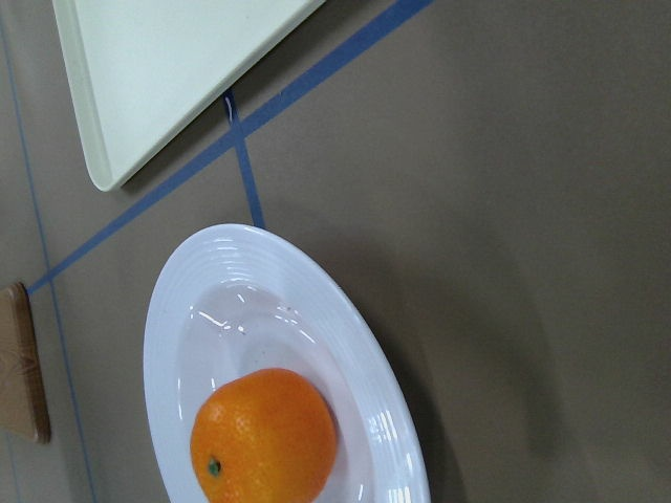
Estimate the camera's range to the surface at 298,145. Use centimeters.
25.1 cm
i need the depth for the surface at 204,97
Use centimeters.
27.8 cm
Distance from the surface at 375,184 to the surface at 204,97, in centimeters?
12.5 cm
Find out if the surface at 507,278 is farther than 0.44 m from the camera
No
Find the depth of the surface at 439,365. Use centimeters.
20.6 cm
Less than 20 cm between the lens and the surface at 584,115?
Yes
